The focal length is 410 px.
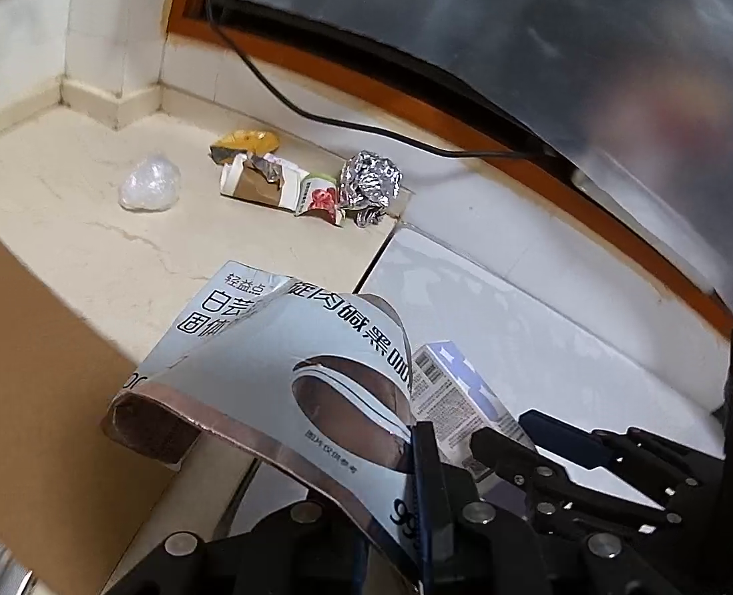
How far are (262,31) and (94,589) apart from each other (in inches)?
23.94

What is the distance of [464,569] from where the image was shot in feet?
0.204

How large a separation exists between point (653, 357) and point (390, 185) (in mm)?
476

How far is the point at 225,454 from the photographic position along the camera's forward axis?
267 mm

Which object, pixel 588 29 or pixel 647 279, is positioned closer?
pixel 588 29

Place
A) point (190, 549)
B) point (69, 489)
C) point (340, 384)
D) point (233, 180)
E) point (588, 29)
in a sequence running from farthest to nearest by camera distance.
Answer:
point (233, 180) > point (588, 29) > point (69, 489) > point (340, 384) > point (190, 549)

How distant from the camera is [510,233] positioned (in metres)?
0.510

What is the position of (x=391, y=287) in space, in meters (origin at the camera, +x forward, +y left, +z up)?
(0.454, -0.027, 0.011)

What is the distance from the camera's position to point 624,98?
1.039ft

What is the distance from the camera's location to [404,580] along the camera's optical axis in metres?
0.075

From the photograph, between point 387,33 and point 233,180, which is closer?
point 387,33

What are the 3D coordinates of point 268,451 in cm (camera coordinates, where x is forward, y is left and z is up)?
(7.8, 2.0, -3.1)

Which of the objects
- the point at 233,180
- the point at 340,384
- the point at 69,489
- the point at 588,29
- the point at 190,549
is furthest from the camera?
the point at 233,180

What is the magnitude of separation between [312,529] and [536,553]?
1.73 inches

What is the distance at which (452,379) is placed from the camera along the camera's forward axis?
0.234 metres

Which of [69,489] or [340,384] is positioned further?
[69,489]

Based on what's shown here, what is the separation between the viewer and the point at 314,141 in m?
0.524

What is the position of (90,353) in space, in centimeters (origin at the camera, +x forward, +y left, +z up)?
(27.3, 22.2, -3.8)

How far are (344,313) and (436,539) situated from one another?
0.082 m

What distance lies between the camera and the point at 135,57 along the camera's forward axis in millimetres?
462

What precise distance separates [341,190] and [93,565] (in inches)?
17.99

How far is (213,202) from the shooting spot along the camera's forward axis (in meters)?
0.449

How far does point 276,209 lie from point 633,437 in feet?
1.417
